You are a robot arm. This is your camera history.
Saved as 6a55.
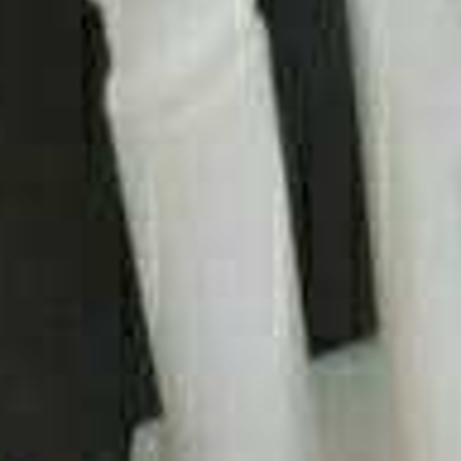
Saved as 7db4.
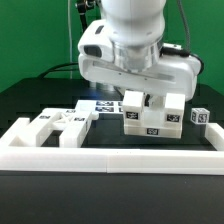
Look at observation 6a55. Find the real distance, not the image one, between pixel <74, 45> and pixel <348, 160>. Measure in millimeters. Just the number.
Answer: 62
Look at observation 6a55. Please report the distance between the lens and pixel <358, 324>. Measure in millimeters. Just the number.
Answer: 156
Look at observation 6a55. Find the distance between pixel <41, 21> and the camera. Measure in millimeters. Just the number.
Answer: 169
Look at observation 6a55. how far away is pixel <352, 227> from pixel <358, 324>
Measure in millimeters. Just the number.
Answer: 11
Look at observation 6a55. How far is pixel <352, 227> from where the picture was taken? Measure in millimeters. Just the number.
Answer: 158
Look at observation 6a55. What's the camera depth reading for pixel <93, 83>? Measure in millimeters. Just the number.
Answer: 167
